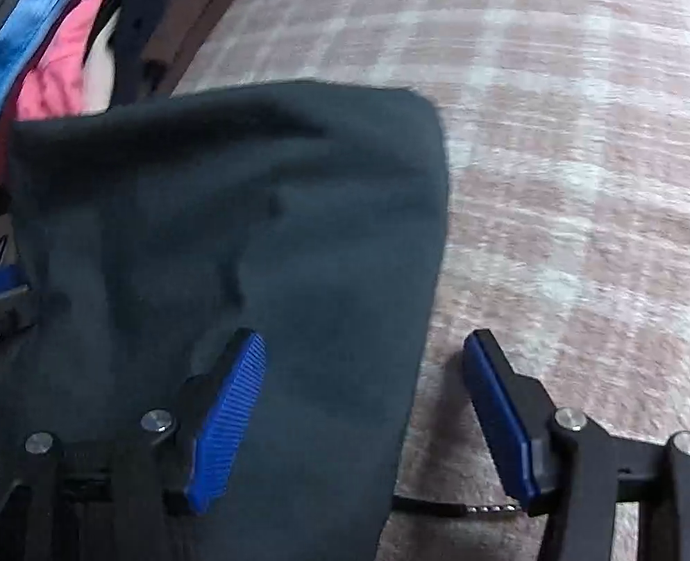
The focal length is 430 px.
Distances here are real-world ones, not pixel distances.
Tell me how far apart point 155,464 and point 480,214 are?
114 millimetres

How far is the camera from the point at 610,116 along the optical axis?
0.379ft

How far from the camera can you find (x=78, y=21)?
198 millimetres

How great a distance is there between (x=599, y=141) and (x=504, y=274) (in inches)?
2.18

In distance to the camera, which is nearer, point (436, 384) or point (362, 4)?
point (436, 384)

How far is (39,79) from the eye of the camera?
0.193m

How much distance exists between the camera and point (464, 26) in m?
0.158

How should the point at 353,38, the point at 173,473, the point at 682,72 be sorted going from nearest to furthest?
the point at 173,473, the point at 682,72, the point at 353,38

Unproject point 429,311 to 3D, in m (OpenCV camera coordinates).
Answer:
(0.025, 0.010, 0.127)

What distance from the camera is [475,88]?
145 millimetres

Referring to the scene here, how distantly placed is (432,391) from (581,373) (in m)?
0.044

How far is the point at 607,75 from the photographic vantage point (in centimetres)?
11.9

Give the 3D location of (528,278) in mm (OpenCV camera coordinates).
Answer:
(53, 0, 117)

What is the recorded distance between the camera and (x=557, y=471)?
0.065 m

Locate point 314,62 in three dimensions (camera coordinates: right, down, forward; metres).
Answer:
(-0.016, -0.110, 0.196)

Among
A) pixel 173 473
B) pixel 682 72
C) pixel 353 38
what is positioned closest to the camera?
pixel 173 473

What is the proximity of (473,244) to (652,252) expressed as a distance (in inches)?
2.23

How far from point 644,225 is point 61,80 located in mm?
300

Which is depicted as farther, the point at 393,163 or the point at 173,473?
the point at 393,163

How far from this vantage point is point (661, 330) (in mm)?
93

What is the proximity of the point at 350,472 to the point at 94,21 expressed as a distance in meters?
0.296

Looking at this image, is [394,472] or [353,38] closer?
[394,472]

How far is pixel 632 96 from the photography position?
11.3 centimetres
